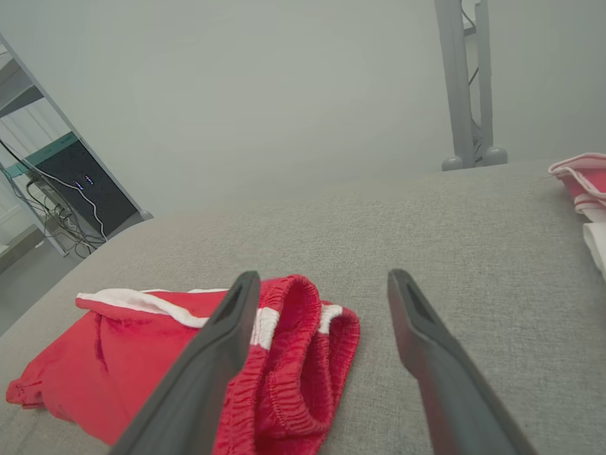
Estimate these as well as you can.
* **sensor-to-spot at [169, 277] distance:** 0.383 meters
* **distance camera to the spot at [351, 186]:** 0.411 meters
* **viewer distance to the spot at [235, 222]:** 0.441 meters
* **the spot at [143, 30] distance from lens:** 0.681 meters
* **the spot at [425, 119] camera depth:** 0.586 meters
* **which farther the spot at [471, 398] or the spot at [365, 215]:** the spot at [365, 215]
